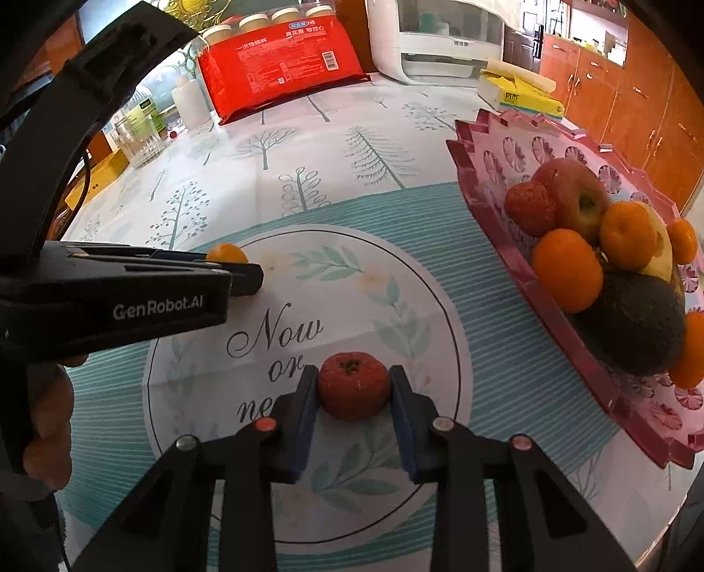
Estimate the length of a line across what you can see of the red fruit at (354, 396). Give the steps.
Real size ≈ 3.1 cm
Endpoints: (354, 351), (354, 422)
Size in the image = 422 − 351 = 71 px
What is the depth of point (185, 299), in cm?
6.7
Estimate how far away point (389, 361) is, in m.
0.134
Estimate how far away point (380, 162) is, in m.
0.227
